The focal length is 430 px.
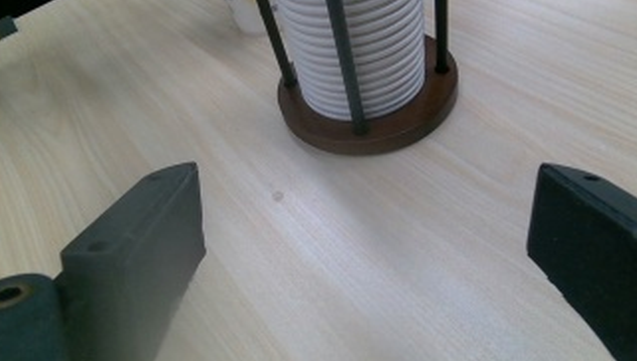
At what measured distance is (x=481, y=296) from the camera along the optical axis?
0.174 meters

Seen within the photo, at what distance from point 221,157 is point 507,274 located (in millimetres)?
164

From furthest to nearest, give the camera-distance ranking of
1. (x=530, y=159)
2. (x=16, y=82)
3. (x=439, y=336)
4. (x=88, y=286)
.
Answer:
(x=16, y=82) > (x=530, y=159) > (x=439, y=336) > (x=88, y=286)

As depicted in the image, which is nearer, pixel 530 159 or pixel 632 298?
pixel 632 298

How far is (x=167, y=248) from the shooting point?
0.270 feet

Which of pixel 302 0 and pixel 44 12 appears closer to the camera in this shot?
pixel 302 0

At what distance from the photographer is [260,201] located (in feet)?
0.748

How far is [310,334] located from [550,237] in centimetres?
11.7

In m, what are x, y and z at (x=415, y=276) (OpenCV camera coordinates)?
(0.041, 0.041, 0.185)

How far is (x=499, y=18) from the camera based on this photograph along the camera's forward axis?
0.280 metres

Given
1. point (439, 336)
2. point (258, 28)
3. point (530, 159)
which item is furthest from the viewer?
point (258, 28)

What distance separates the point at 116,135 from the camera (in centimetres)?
28.8

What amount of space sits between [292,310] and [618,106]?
0.632ft

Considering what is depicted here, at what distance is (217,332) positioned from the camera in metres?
0.189

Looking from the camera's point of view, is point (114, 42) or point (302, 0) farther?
point (114, 42)

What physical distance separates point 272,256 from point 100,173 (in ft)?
0.444

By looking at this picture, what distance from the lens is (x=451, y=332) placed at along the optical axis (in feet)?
0.552

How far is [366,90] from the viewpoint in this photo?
216mm

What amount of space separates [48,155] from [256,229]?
173mm

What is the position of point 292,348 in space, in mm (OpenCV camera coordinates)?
(-10, 68, 178)

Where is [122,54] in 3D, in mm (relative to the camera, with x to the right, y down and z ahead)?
(-162, -104, 353)

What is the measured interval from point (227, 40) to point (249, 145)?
4.76 inches

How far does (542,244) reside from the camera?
0.092m
